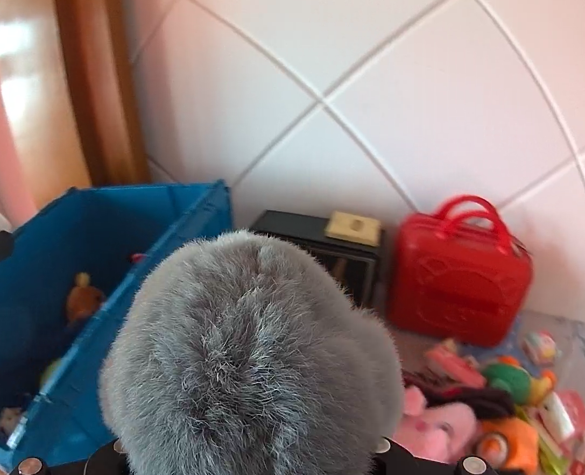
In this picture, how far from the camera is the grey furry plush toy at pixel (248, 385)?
6.0 cm.

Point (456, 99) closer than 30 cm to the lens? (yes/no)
No.

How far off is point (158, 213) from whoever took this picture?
66.4 cm.

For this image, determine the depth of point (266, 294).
7.4 cm.

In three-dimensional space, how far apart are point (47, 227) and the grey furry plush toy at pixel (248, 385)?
72.9 cm.

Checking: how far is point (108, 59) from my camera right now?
58.1 cm.

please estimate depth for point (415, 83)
58.8 cm.

